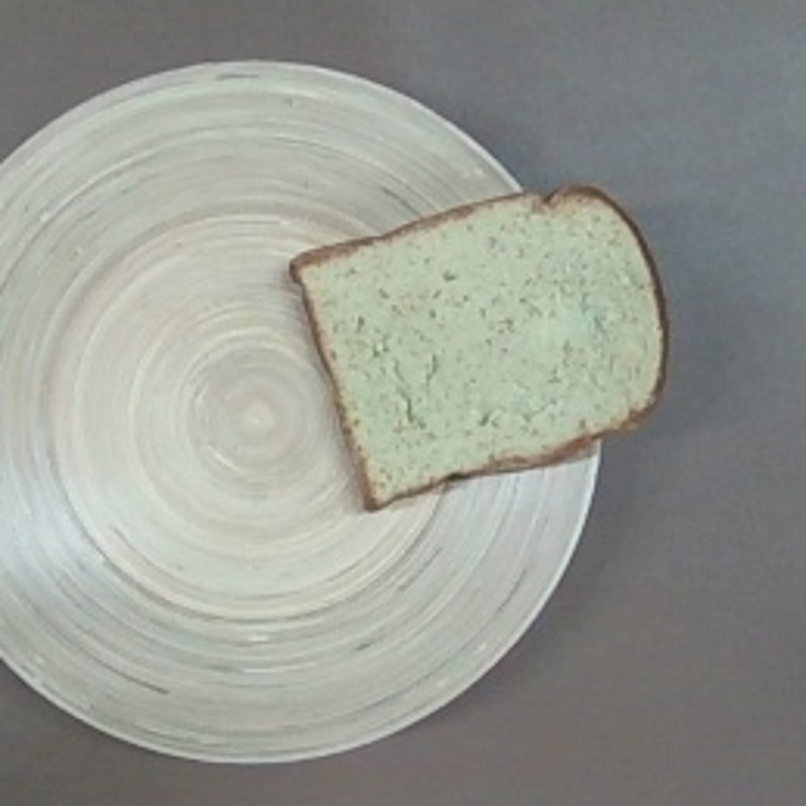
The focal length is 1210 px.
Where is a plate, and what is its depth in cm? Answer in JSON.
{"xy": [129, 465], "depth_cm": 55.1}
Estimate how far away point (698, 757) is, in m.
0.572
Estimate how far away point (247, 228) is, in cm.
53.1
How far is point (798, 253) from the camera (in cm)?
54.0
